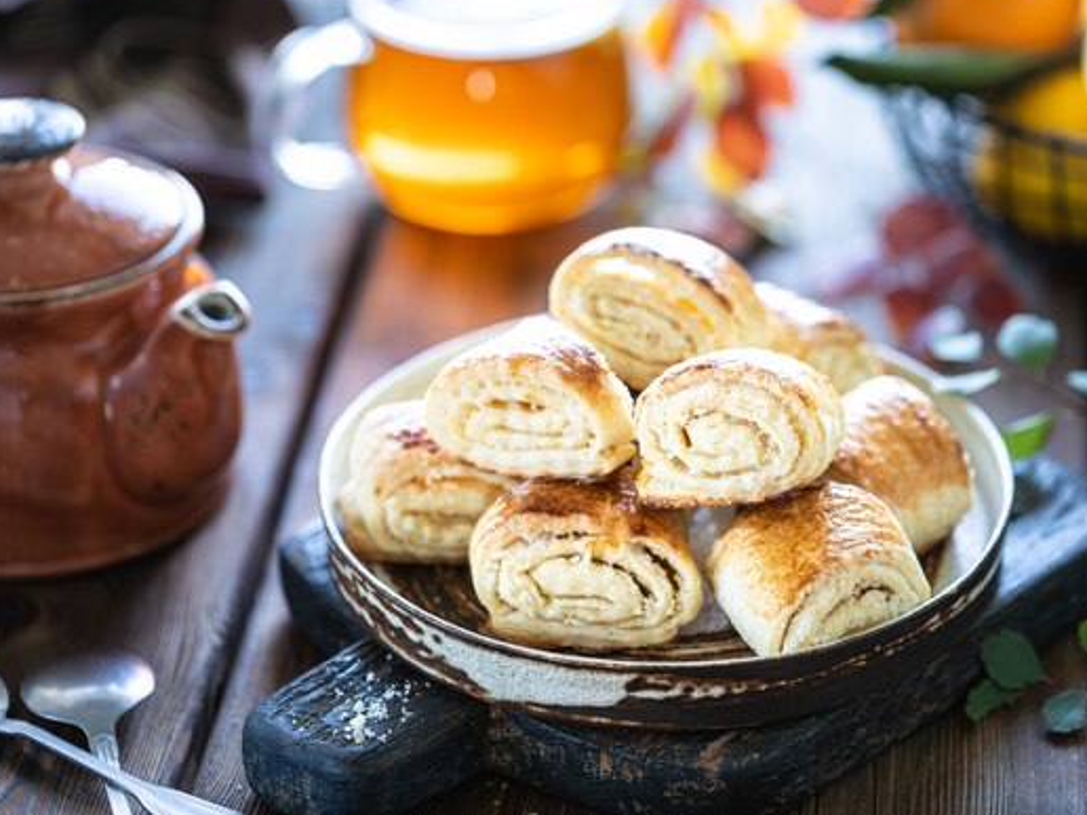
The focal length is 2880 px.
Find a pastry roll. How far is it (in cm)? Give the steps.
Position in the image: (584, 567)
Edge pixels: (470, 548), (700, 586)
Size in pixels = sqrt((700 - 470)^2 + (586 - 548)^2) = 233 px
True size: about 6.7 cm
Distance from the camera = focal length * true size / size in pixels = 2880 * 6.7 / 233 = 82.8 cm
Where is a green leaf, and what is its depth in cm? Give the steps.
Position in the image: (940, 68)
Edge pixels: (826, 64), (1050, 64)
Size in pixels = 1050 - 826 = 224 px
True size: about 8.5 cm
Distance from the camera = focal length * true size / size in pixels = 2880 * 8.5 / 224 = 109.3 cm
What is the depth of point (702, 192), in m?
1.214
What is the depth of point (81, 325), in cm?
92.0
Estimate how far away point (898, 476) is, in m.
0.869
